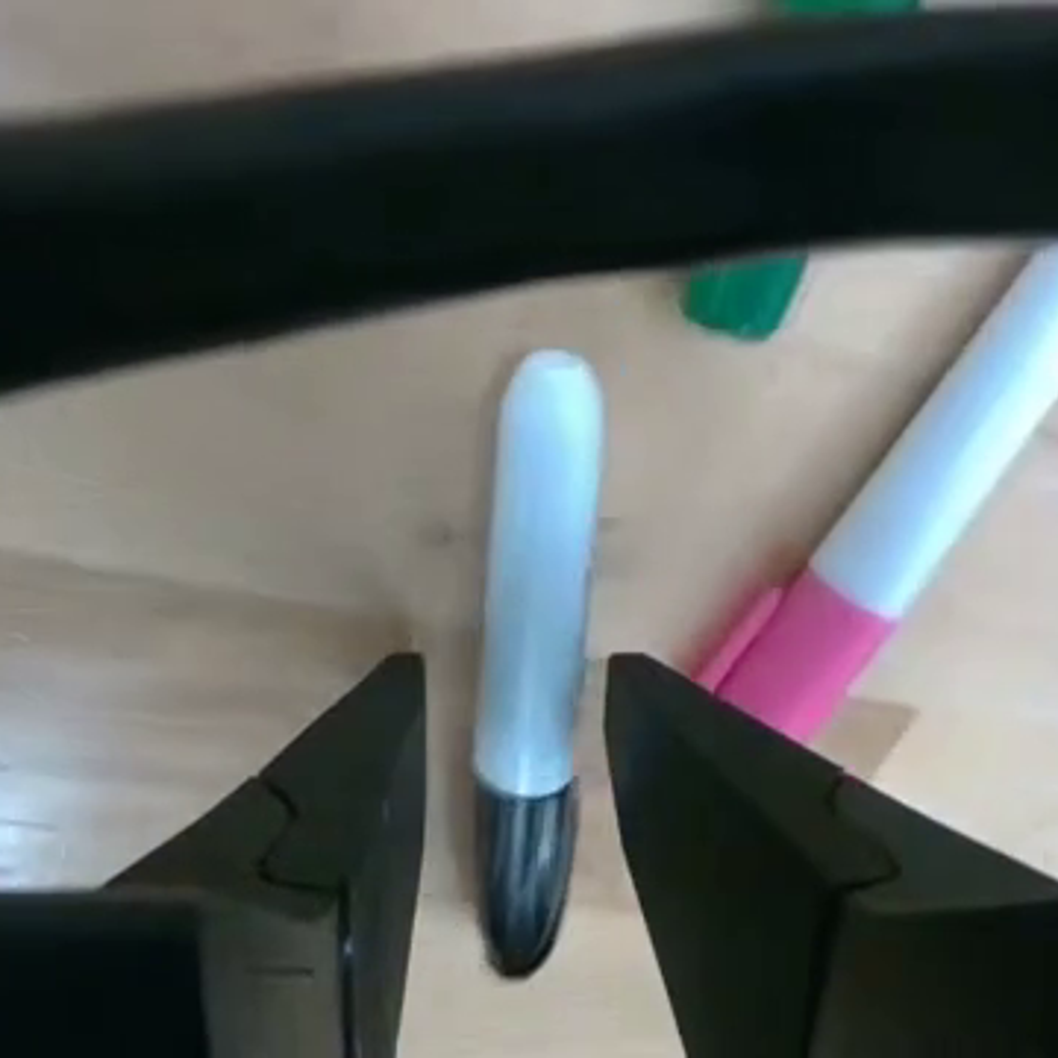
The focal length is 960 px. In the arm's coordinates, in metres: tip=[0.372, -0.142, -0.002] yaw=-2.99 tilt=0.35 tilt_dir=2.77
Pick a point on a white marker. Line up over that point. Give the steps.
White marker: pixel (533, 636)
Going straight down, the gripper lands at: (526, 704)
Error right in the picture ≈ 0.001 m
Error up in the picture ≈ 0.010 m
Picture right, in the arm's axes = (cos(yaw), sin(yaw)) = (cos(-2.99), sin(-2.99)) = (-0.989, -0.151)
Picture up, in the arm's axes = (-sin(yaw), cos(yaw)) = (0.151, -0.989)
Move = error right · picture right + error up · picture up = 0.001 · (-0.989, -0.151) + 0.010 · (0.151, -0.989) = (0.001, -0.010) m
Goal = tip + move = (0.372, -0.142) + (0.001, -0.010) = (0.373, -0.152) m
Length of the move = √(0.001² + (-0.010)²) = 0.010 m
Lined up already (within 0.02 m)? 0.010 < 0.02, so yes
